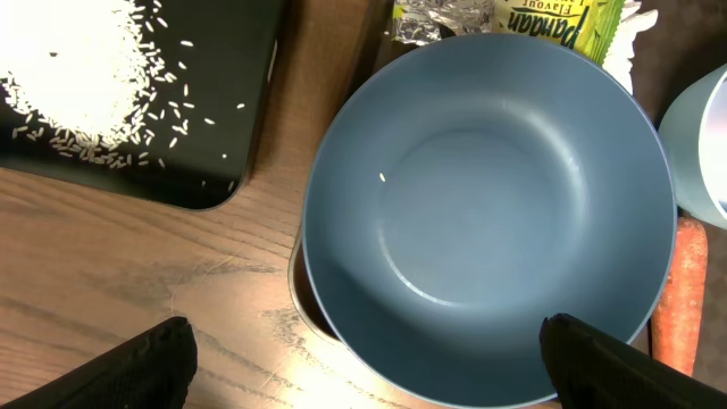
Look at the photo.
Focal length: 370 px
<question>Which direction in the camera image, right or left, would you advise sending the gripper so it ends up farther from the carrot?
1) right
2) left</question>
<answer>2</answer>
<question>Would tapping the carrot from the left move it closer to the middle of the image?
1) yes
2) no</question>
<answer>2</answer>
